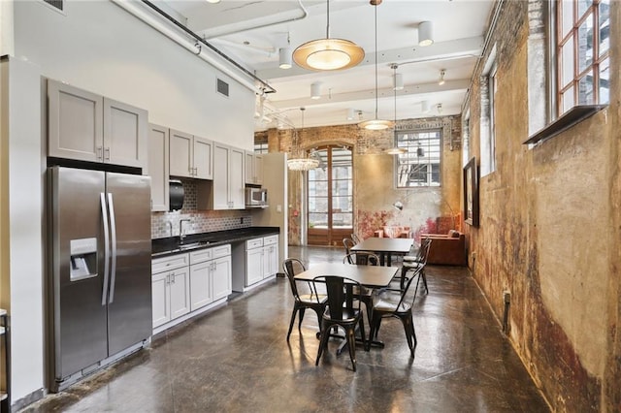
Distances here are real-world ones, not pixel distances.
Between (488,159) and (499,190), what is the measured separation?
5.20ft

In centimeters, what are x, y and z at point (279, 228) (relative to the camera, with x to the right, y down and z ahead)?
(-63, 45, 710)

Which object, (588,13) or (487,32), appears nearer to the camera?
(588,13)

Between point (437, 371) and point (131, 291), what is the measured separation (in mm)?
3002

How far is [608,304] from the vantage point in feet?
5.70

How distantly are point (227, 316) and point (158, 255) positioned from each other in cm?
134

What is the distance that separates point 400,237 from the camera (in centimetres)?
950

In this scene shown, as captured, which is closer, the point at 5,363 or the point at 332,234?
the point at 5,363

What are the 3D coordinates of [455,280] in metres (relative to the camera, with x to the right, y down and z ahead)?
(2.79, 1.43, 6.61)

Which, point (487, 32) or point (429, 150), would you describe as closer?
point (487, 32)

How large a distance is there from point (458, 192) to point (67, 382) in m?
9.75

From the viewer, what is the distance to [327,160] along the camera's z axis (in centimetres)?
1154

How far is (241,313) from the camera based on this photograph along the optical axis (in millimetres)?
4754

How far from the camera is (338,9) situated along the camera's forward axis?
4582 mm

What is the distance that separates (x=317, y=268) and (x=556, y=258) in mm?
2368

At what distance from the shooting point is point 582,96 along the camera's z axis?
94.0 inches

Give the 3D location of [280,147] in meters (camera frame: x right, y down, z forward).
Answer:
(-1.01, -2.01, 11.80)

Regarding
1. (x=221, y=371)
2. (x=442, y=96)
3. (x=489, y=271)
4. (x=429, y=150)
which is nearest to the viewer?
(x=221, y=371)

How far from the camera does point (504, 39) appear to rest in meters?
4.13

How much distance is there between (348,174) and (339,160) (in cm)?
57

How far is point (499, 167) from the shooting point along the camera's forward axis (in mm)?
4430

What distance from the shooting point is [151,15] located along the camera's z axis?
4.36 m

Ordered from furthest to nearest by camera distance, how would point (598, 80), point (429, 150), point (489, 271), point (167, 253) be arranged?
point (429, 150) > point (489, 271) > point (167, 253) > point (598, 80)
